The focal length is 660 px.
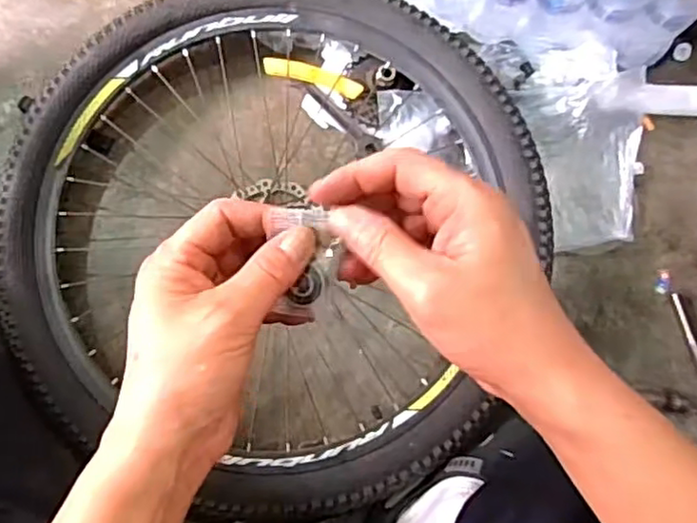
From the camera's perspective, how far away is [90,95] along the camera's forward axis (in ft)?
2.598

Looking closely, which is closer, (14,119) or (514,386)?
(514,386)

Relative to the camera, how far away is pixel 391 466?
738 millimetres

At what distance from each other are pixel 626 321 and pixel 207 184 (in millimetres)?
567

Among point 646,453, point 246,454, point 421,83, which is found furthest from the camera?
point 421,83

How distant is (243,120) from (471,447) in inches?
19.90

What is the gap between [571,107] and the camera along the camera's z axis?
0.862m

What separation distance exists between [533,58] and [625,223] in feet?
0.827

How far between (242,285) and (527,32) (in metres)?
0.726

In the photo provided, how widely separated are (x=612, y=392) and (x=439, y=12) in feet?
2.268

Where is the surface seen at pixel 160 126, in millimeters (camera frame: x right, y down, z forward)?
(-253, -180, 861)

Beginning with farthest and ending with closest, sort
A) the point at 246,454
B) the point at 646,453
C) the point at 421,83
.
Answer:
the point at 421,83, the point at 246,454, the point at 646,453

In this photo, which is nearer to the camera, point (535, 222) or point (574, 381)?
point (574, 381)

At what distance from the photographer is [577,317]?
868 mm

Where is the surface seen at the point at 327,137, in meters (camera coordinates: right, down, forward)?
(-0.030, -0.166, 0.881)

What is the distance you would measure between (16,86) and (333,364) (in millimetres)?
569

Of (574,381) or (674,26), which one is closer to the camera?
(574,381)

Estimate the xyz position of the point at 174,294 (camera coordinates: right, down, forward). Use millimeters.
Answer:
(-84, 16, 312)

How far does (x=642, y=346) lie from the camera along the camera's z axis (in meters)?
0.865

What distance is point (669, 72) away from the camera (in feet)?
3.128

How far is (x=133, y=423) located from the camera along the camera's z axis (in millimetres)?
298

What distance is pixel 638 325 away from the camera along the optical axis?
0.869m

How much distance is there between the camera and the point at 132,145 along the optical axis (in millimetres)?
859
